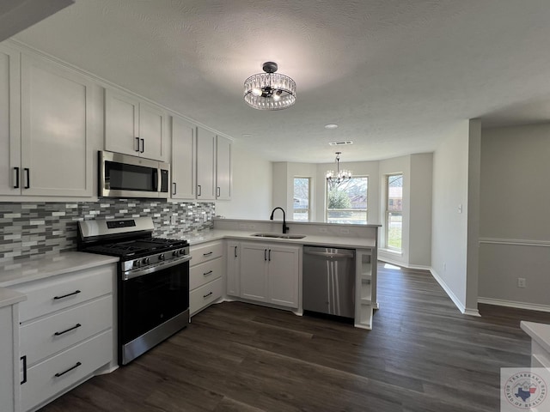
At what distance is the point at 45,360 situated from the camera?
160 centimetres

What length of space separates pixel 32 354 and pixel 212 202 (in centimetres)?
293

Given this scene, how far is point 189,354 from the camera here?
2.23 m

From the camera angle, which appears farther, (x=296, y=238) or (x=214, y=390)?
(x=296, y=238)

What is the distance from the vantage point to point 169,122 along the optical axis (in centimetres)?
300

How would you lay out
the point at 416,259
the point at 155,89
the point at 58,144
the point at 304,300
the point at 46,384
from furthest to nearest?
the point at 416,259
the point at 304,300
the point at 155,89
the point at 58,144
the point at 46,384

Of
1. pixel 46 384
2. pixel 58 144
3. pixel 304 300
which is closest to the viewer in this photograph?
pixel 46 384

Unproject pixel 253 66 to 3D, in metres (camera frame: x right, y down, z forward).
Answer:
(-0.18, -1.13, 1.99)

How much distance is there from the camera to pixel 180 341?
2.45 metres

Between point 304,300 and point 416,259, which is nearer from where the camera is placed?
point 304,300

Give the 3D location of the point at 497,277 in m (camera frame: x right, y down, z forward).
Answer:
(3.15, 1.02, 3.50)

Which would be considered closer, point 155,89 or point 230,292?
point 155,89

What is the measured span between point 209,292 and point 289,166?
178 inches

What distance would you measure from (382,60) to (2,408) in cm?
292

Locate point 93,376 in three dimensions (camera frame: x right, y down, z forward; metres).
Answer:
(-1.43, 1.35, 1.94)

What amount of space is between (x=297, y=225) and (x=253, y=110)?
1.70m

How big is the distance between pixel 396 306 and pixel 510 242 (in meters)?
1.84

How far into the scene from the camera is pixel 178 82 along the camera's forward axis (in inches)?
90.0

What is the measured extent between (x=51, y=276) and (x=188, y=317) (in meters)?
1.42

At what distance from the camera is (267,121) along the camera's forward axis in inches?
134

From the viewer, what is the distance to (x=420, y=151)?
17.0 ft

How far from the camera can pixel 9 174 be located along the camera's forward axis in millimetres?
1675

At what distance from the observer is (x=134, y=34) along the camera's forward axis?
5.32ft
